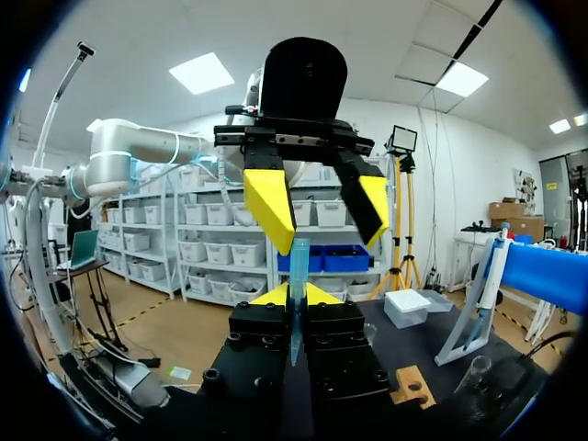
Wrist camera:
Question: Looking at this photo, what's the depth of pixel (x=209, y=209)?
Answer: 1.95 m.

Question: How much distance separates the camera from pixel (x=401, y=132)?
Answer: 1.41 m.

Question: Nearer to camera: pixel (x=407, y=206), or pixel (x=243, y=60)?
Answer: Pixel (x=243, y=60).

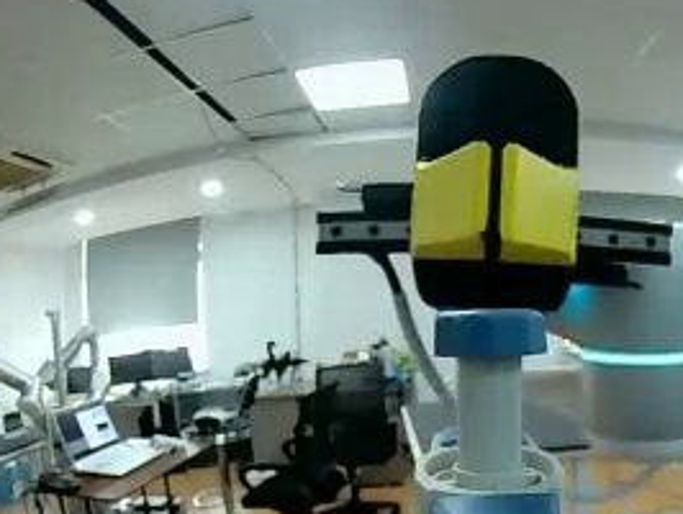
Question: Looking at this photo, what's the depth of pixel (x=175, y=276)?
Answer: 5.76 m.

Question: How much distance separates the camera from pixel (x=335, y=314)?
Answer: 5.40 m.

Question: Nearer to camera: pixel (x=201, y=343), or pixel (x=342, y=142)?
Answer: Pixel (x=342, y=142).

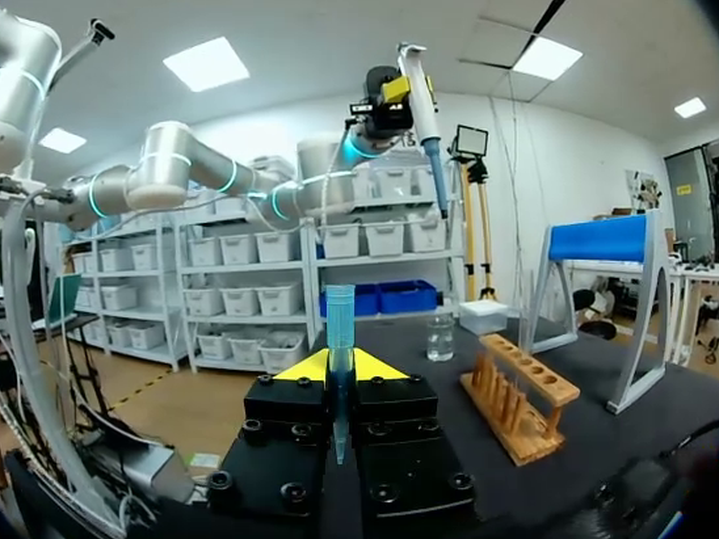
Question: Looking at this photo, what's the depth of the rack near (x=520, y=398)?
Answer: 0.25 m.

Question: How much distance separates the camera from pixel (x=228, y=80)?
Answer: 1.85 m.

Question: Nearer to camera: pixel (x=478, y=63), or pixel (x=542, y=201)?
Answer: Pixel (x=478, y=63).

